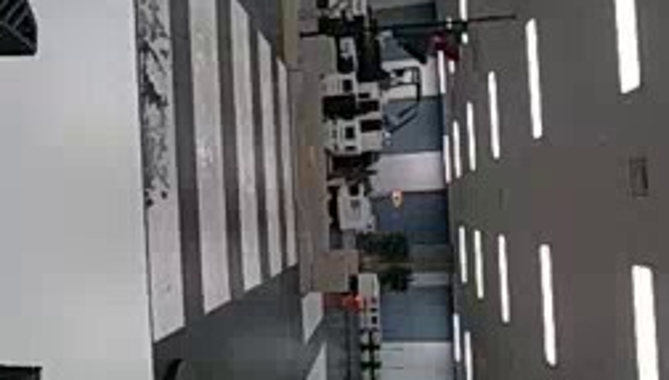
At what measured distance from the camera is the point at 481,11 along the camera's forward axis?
9248 mm

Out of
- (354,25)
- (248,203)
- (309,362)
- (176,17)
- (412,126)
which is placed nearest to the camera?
(176,17)

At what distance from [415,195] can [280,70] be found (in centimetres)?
618.2

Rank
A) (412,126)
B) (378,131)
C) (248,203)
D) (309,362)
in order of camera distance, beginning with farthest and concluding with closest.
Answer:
(412,126) → (378,131) → (309,362) → (248,203)

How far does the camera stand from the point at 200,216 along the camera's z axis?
3.284 m

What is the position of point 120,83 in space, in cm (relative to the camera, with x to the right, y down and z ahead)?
(-27.4, -13.6, 71.1)

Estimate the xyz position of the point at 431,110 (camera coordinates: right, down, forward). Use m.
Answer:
(1.811, -1.531, 11.557)

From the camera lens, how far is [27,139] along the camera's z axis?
50.5 centimetres

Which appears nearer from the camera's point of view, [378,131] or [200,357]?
[200,357]

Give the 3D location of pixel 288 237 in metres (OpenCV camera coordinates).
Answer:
(-0.506, 0.504, 6.051)

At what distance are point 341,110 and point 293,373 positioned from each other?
4747 millimetres

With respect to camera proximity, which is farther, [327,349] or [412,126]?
[412,126]

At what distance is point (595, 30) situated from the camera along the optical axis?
15.586ft

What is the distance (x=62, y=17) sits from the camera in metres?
0.582

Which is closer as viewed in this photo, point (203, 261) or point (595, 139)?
point (203, 261)

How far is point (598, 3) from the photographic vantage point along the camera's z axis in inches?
184.67

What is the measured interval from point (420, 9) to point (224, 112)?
8855 mm

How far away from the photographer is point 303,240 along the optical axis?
6915mm

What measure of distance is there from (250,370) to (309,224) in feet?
10.181

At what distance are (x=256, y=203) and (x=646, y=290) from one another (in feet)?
9.174

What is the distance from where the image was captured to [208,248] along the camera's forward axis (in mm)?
3403

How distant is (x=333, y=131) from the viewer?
9.433 m

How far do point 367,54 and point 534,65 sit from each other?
4015mm
